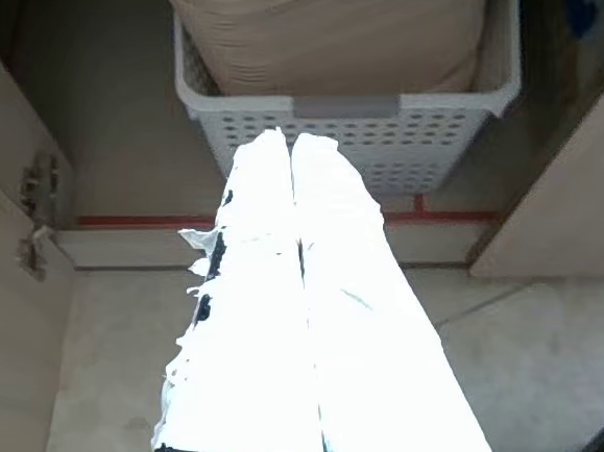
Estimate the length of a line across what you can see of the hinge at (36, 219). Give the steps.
Real size: about 11.1 cm
Edges: (32, 275), (41, 152)
Size in the image = sqrt((41 - 32)^2 + (275 - 152)^2) = 123 px
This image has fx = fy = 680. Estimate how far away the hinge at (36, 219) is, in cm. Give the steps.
Distance from the camera = focal length * real size / size in the image = 680 * 11.1 / 123 = 61.4 cm
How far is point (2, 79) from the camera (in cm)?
54.5
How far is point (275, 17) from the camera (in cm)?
45.1
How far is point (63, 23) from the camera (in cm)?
81.4
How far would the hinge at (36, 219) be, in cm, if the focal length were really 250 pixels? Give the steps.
Distance from the camera = focal length * real size / size in the image = 250 * 11.1 / 123 = 22.6 cm
